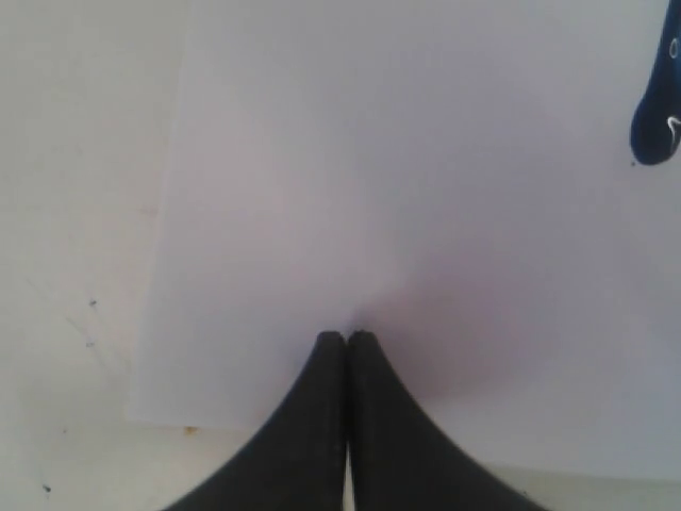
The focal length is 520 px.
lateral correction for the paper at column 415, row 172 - right
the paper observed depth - 13.2cm
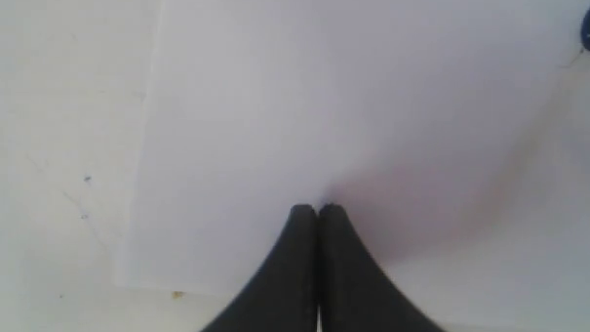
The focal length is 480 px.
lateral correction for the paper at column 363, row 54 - right
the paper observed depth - 13.2cm
